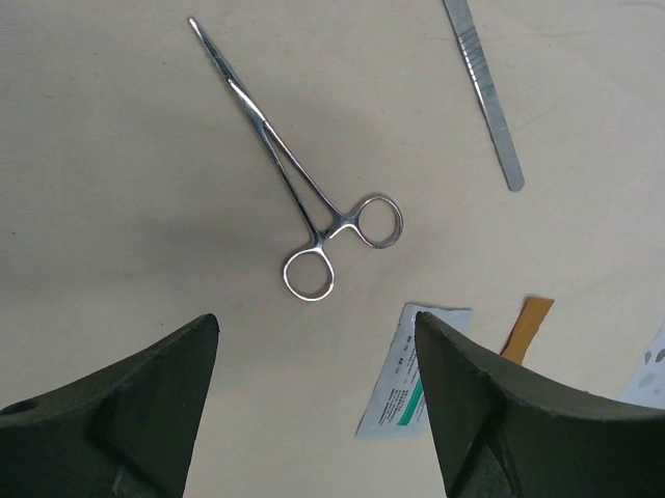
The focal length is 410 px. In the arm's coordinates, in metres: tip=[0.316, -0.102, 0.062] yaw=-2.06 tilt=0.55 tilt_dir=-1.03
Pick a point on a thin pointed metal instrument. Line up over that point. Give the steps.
Thin pointed metal instrument: pixel (502, 142)
Spot straight below the gripper: (289, 268)
Error right in the picture ≈ 0.111 m
Error up in the picture ≈ 0.056 m
Picture right, in the arm's axes = (cos(yaw), sin(yaw)) = (cos(-2.06), sin(-2.06)) = (-0.470, -0.883)
Picture up, in the arm's axes = (-sin(yaw), cos(yaw)) = (0.883, -0.470)
Move = error right · picture right + error up · picture up = 0.111 · (-0.470, -0.883) + 0.056 · (0.883, -0.470) = (-0.003, -0.124) m
New position = tip + move = (0.316, -0.102) + (-0.003, -0.124) = (0.313, -0.226) m
Distance to move = √((-0.003)² + (-0.124)²) = 0.124 m
Lined up already (within 0.02 m)? 0.124 ≥ 0.02, so no
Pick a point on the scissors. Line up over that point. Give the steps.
Scissors: pixel (268, 137)
Spot straight below the gripper: (289, 268)
Error right in the picture ≈ -0.006 m
Error up in the picture ≈ 0.061 m
Picture right, in the arm's axes = (cos(yaw), sin(yaw)) = (cos(-2.06), sin(-2.06)) = (-0.470, -0.883)
Picture up, in the arm's axes = (-sin(yaw), cos(yaw)) = (0.883, -0.470)
Move = error right · picture right + error up · picture up = -0.006 · (-0.470, -0.883) + 0.061 · (0.883, -0.470) = (0.057, -0.023) m
New position = tip + move = (0.316, -0.102) + (0.057, -0.023) = (0.373, -0.125) m
Distance to move = √(0.057² + (-0.023)²) = 0.061 m
Lined up already (within 0.02 m)? 0.061 ≥ 0.02, so no
